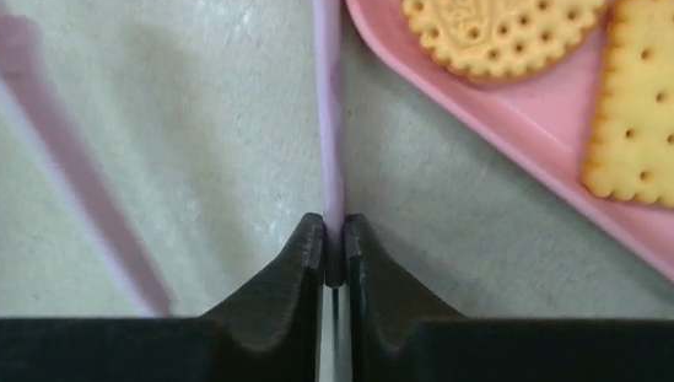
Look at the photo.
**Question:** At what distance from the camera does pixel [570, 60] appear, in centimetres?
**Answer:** 13 cm

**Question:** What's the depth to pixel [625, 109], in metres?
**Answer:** 0.12 m

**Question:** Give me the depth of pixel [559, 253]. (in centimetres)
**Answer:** 14 cm

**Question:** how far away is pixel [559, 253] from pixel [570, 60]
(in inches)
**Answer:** 2 in

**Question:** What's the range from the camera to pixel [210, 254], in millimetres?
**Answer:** 172 mm

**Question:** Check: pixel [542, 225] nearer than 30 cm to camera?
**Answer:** yep

